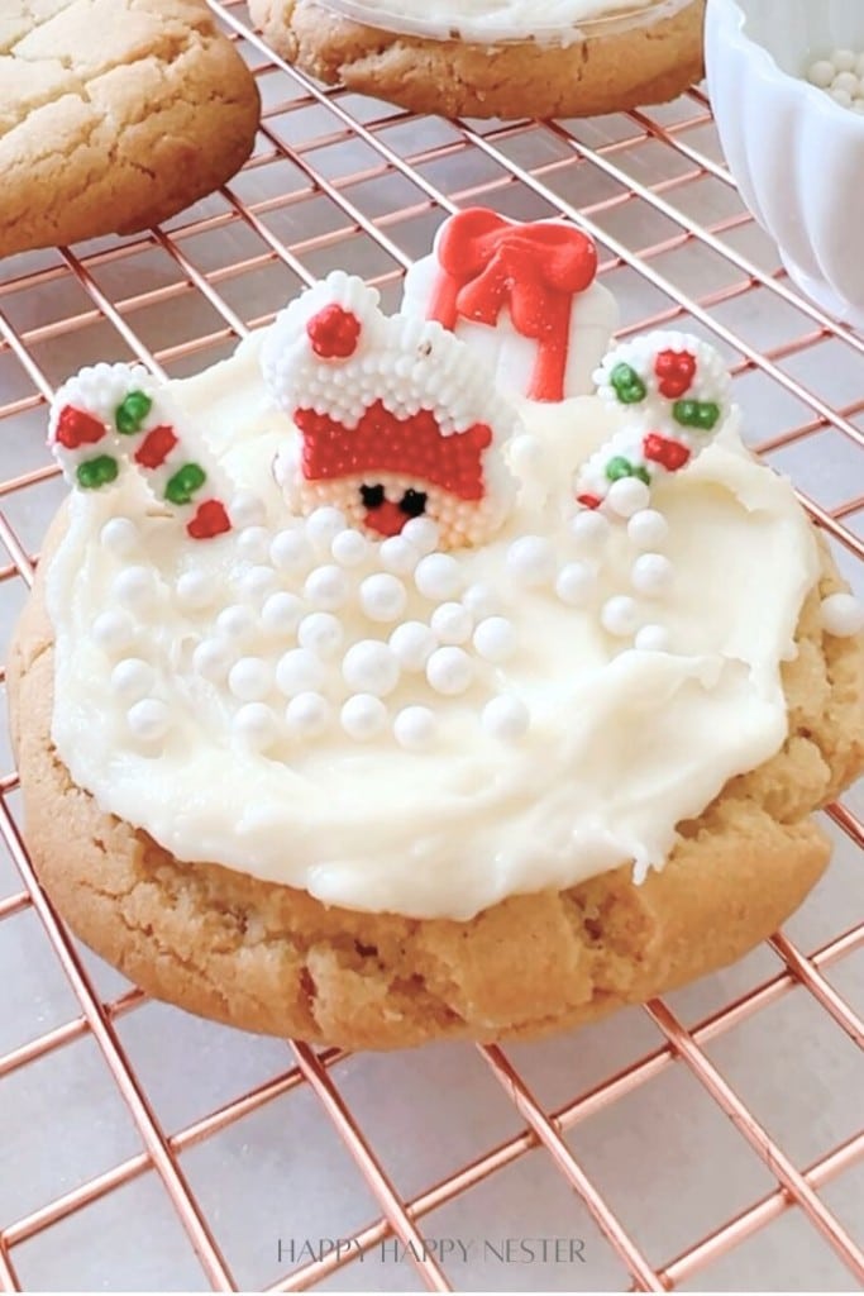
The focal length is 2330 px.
Prompt: Any idea how wide the red bow decoration @ (x=516, y=282) is?
a) 0.8in
b) 0.4in
Response: a) 0.8in

Prompt: What would the candy cane decoration @ (x=138, y=443) measure tip to tip?
a) 2.0in
b) 0.5in
c) 0.2in
d) 1.0in
Response: d) 1.0in

Prompt: To pick up the white icing swirl @ (x=426, y=749), how wide is it across?
a) 1.8in
b) 3.2in
Response: b) 3.2in

